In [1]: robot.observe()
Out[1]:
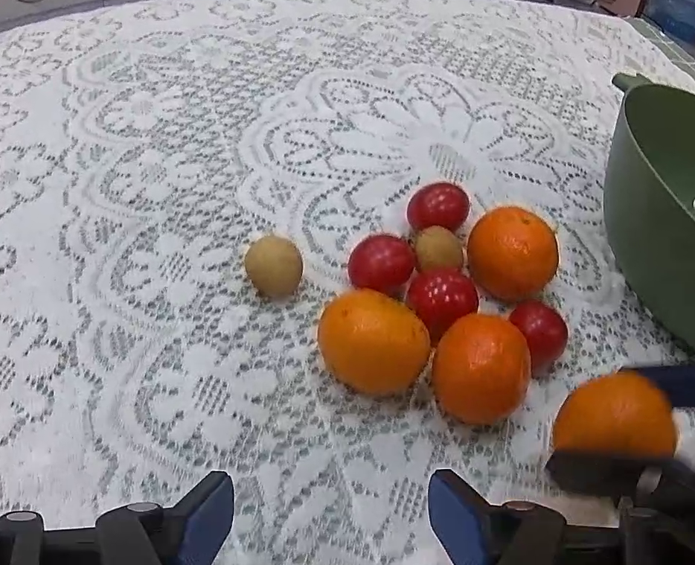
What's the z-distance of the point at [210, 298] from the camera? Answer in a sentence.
Looking through the camera, the point at [210, 298] is about 250 mm away.
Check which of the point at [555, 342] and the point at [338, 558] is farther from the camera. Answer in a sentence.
From the camera's viewpoint, the farther of the point at [555, 342] and the point at [338, 558] is the point at [555, 342].
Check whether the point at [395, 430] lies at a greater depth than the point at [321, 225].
no
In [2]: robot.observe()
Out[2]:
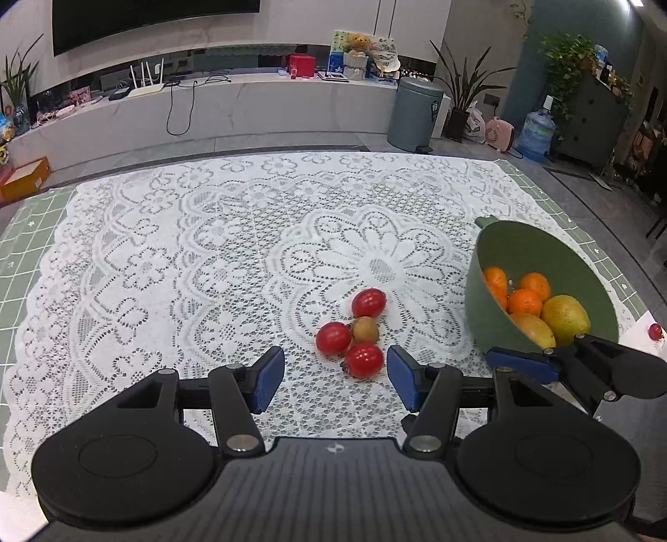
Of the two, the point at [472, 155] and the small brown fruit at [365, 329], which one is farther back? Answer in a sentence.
Between the point at [472, 155] and the small brown fruit at [365, 329], the greater distance from the camera belongs to the point at [472, 155].
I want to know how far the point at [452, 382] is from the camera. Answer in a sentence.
The estimated depth of the point at [452, 382] from the camera is 90 mm.
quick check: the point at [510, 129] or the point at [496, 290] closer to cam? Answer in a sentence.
In the comparison between the point at [510, 129] and the point at [496, 290], the closer to the camera is the point at [496, 290].
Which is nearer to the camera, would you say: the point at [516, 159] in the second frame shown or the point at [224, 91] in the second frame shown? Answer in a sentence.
For the point at [516, 159] in the second frame shown versus the point at [224, 91] in the second frame shown, closer to the camera is the point at [224, 91] in the second frame shown.
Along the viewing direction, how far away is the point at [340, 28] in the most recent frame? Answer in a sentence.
Looking through the camera, the point at [340, 28] in the most recent frame is about 1382 mm away.
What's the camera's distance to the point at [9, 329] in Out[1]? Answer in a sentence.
The estimated depth of the point at [9, 329] in Out[1] from the camera is 223 mm.
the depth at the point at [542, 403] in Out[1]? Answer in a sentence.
The point at [542, 403] in Out[1] is at a depth of 238 mm.
